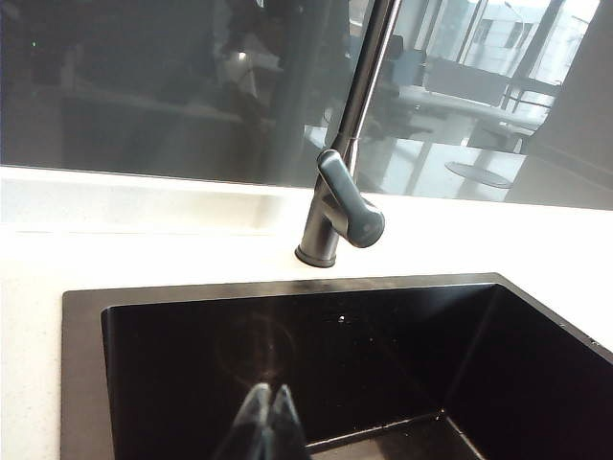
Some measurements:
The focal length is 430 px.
<question>gripper has to go left to reach the faucet?</question>
<answer>no</answer>
<question>Distance of the faucet from the lens? Round it.</question>
<answer>Looks like 0.41 m.</answer>
